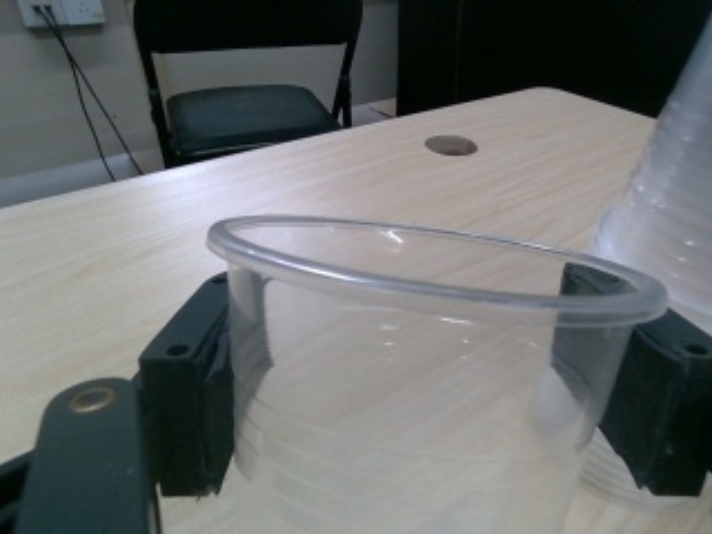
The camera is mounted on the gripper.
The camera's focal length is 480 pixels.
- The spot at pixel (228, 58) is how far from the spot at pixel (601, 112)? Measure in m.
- 1.177 m
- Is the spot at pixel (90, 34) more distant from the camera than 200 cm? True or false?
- False
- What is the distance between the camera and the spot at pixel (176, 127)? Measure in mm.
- 1091 mm
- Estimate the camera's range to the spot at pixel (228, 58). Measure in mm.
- 1418 mm
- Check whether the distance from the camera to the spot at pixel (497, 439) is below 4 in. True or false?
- True
